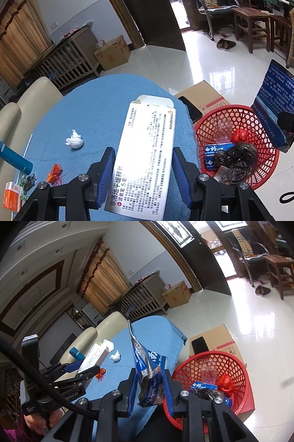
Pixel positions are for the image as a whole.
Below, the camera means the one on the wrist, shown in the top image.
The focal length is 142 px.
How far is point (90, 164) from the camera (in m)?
0.341
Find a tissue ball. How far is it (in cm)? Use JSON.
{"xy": [74, 140], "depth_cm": 37.7}
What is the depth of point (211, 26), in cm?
142.8
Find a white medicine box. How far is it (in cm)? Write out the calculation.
Location: (144, 159)
Edges: (117, 151), (171, 161)
Size in the image = √((171 − 117)² + (161 − 151)²) = 55 px
Physical size ≈ 4.0 cm
Depth = focal length × physical size ÷ size in the image = 142 × 4.0 ÷ 55 = 10.3 cm
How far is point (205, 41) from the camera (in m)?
1.678
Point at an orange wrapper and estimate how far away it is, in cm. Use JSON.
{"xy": [55, 174], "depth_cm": 34.5}
